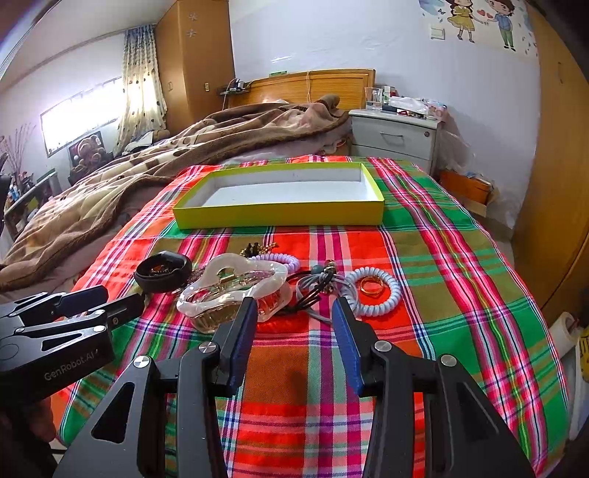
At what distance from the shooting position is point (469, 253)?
0.696ft

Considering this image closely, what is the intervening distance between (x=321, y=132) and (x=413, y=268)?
2.475ft

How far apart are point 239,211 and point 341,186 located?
0.590 feet

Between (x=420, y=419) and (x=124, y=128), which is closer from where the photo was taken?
(x=420, y=419)

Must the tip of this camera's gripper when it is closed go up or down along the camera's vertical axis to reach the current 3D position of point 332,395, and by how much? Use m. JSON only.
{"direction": "down", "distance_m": 0.059}

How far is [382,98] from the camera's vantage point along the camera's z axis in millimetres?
923

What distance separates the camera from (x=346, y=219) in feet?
0.88

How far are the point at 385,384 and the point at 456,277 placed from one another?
7.57 inches

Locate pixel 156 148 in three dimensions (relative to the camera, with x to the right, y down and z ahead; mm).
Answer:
(-799, -575, 1058)

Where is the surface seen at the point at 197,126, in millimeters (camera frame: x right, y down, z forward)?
(-629, -792, 1247)

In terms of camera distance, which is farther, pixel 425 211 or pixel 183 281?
pixel 425 211

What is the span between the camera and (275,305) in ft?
0.56

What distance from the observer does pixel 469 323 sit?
0.14m

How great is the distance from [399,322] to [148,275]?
0.814ft

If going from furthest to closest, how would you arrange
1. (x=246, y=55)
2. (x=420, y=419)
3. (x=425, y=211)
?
(x=246, y=55)
(x=425, y=211)
(x=420, y=419)

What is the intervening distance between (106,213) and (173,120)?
83.16 inches

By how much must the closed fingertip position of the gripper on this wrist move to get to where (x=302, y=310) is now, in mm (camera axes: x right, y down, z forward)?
(6, 15, 49)

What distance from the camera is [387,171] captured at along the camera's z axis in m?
0.41

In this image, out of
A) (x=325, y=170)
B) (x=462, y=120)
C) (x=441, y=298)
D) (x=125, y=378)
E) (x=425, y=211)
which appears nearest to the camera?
(x=125, y=378)

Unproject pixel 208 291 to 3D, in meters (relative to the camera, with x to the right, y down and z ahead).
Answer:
(-0.067, 0.035, 0.169)

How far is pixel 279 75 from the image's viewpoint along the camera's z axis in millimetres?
1397

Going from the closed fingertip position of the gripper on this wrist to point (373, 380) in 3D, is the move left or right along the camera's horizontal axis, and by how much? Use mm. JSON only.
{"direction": "right", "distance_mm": 26}

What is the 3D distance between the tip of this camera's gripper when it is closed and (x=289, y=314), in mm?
51

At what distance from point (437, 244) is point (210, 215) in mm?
283

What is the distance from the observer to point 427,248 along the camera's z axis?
0.742 feet

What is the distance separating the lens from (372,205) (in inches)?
9.93

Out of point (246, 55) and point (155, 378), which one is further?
point (246, 55)
